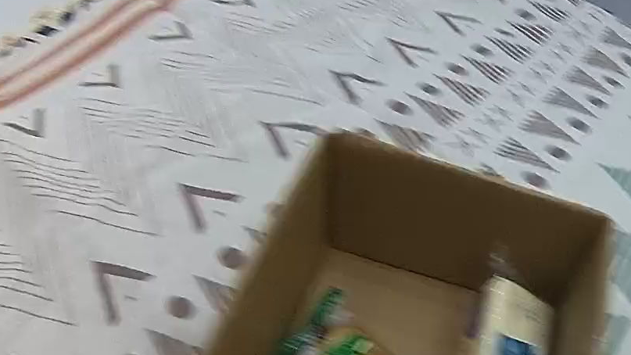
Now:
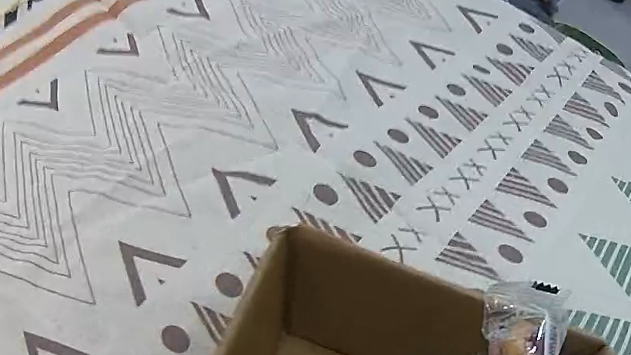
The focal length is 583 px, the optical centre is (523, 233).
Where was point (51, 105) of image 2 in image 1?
[111, 83]
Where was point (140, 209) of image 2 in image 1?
[199, 157]
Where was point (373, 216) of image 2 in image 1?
hidden
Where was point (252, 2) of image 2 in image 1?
out of view
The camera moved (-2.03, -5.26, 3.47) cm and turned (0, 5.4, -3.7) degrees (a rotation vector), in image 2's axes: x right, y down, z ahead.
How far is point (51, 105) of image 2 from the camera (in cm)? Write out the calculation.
Same point in image 1: (111, 83)
Lens distortion: too large to triangulate
Depth ≈ 31.2 cm
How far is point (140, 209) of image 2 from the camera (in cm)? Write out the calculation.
Same point in image 1: (199, 157)
Lens distortion: too large to triangulate
Depth ≈ 29.8 cm
